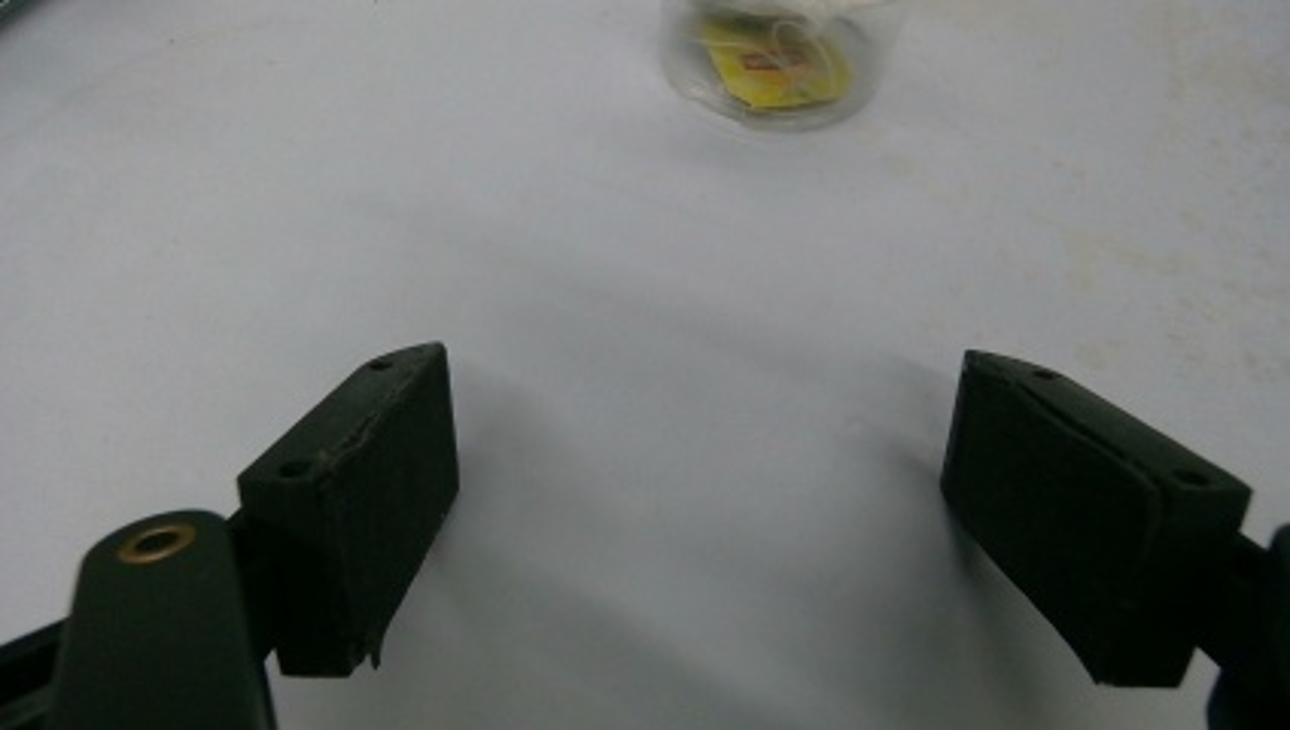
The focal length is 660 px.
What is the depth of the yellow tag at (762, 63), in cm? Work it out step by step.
True size: about 3.0 cm
Edge pixels: (713, 63), (844, 63)
Apparent size = 844 - 713 = 131 px
Depth = focal length * true size / apparent size = 660 * 3.0 / 131 = 15.1 cm
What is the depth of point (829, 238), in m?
0.126
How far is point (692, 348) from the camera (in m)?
0.114
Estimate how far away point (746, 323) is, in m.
0.116
